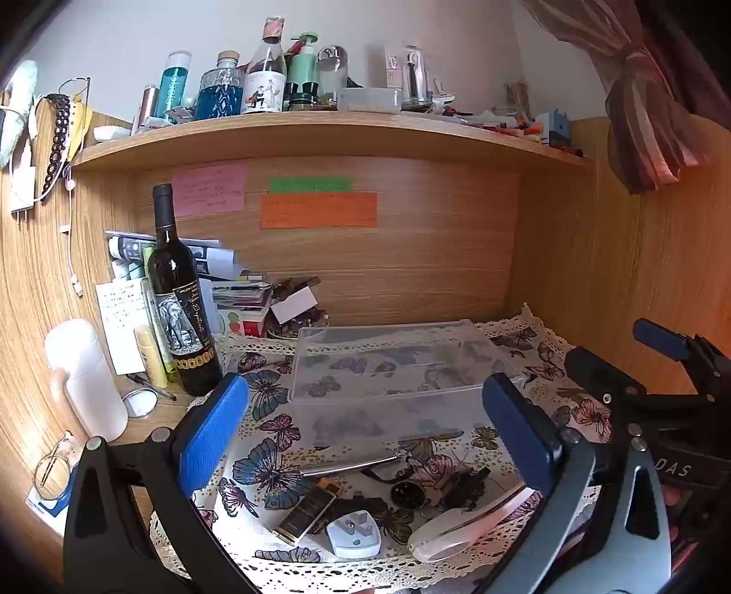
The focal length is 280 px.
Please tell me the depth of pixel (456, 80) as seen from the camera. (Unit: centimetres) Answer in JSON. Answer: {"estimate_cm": 43.3}
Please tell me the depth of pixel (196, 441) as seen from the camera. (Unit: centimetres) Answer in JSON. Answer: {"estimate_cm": 6.6}
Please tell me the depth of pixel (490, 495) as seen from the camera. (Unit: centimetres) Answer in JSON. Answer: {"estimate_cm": 19.7}
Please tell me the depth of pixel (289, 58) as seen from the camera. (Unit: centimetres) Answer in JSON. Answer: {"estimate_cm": 31.5}
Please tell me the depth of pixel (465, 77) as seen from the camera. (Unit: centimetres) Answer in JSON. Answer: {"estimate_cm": 43.3}
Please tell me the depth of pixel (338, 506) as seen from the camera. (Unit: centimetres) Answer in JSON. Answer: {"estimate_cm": 19.7}
